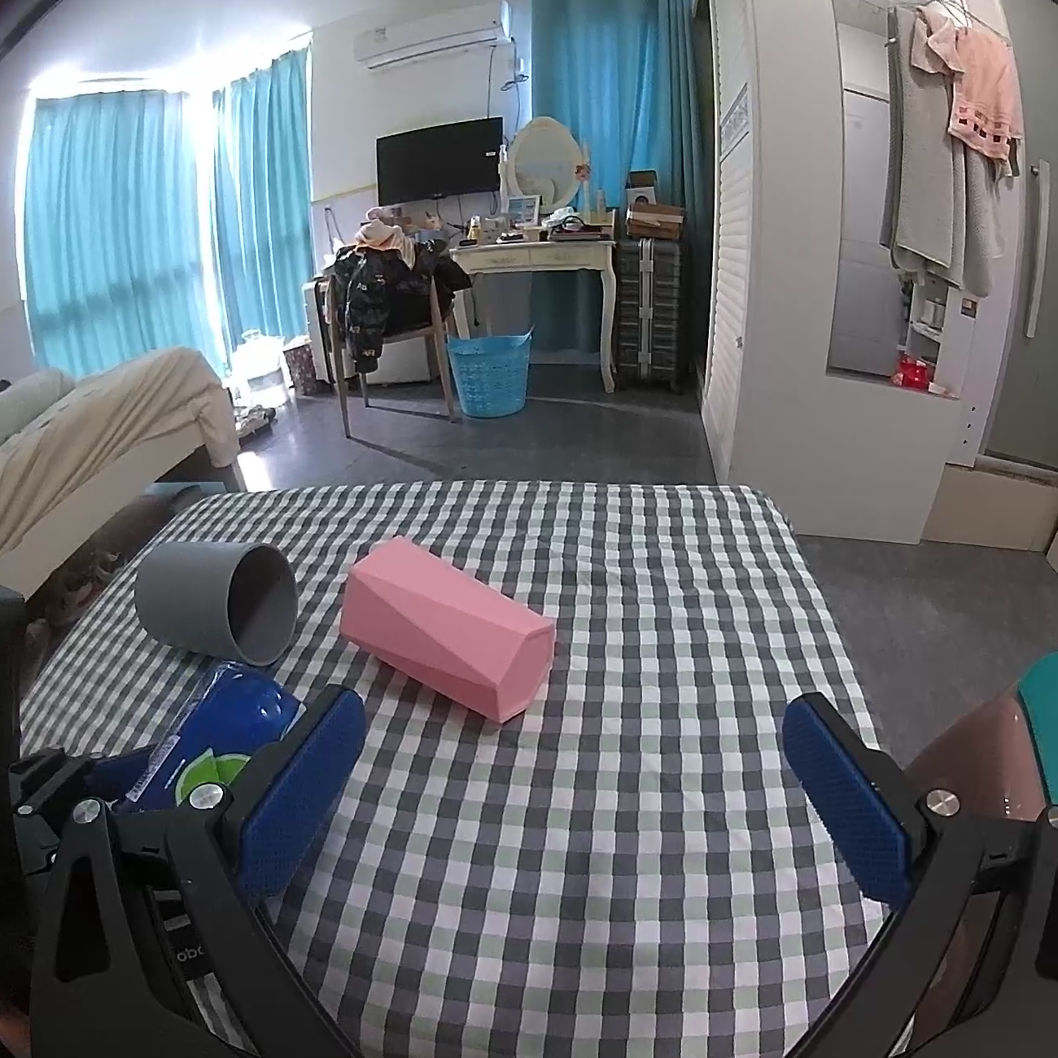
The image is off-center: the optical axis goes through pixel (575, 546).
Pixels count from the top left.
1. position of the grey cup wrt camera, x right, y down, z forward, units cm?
(-18.3, 2.8, 21.3)
